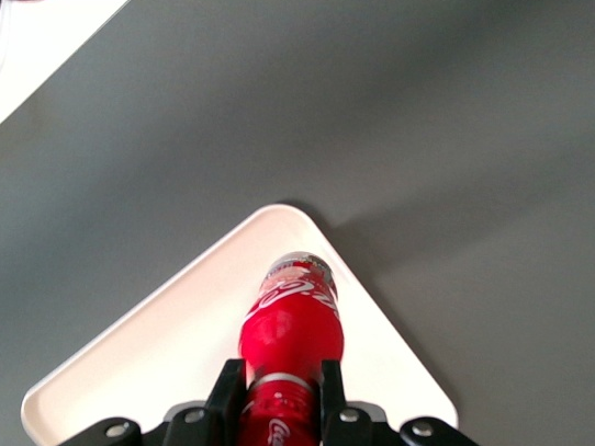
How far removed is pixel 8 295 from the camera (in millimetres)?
407

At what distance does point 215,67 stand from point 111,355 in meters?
0.281

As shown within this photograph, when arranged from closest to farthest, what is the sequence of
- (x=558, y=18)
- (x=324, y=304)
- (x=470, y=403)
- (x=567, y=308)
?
(x=324, y=304) < (x=558, y=18) < (x=567, y=308) < (x=470, y=403)

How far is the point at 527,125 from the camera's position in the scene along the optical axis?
12.67 inches

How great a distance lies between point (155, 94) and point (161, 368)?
0.812 ft

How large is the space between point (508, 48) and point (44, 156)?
396mm

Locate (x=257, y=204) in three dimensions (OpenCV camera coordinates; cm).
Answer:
(-3.4, -1.6, 35.9)

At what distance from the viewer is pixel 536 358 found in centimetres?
34.6

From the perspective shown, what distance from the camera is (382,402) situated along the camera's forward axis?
36.8cm

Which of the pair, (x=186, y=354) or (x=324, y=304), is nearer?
(x=324, y=304)

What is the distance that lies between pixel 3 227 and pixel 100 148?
0.127m

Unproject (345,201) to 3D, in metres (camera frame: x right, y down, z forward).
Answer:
(0.039, -0.018, 0.349)

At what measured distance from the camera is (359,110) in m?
0.337

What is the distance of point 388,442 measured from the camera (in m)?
0.102

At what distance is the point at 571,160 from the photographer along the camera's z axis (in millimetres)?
321

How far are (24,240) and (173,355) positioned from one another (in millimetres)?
177

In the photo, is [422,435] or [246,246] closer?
[422,435]

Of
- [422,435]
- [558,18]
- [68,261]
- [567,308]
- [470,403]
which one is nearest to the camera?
[422,435]

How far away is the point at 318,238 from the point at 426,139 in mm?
117

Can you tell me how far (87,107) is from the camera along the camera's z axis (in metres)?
0.369

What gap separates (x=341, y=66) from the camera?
0.335 m

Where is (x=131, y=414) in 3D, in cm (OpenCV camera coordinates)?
(-16.2, 18.8, 40.6)
